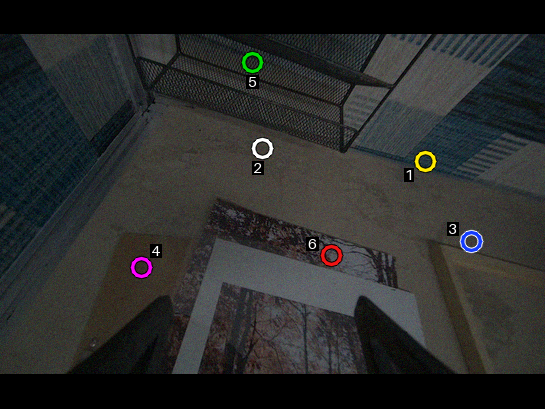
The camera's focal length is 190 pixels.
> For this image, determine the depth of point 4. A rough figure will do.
about 9 inches
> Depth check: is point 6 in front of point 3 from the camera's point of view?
yes
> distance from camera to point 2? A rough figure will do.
about 15 inches
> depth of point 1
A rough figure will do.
about 19 inches
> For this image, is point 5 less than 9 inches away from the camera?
no
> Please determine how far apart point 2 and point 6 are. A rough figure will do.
about 9 inches
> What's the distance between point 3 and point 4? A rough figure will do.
about 22 inches
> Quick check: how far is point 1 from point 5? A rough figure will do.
about 19 inches
